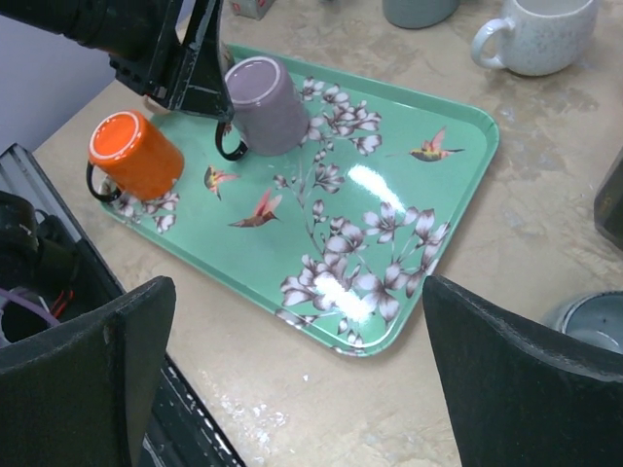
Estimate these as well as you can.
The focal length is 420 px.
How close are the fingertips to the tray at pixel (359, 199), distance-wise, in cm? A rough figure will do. Roughly 34 centimetres.
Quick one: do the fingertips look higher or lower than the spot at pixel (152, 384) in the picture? In the picture, the fingertips appear higher than the spot at pixel (152, 384).
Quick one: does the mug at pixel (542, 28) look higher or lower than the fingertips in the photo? In the photo, the mug at pixel (542, 28) appears higher than the fingertips.
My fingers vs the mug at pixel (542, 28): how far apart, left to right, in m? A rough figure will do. Probably 0.24 metres right.
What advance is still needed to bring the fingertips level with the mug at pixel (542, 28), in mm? 343 millimetres or so.
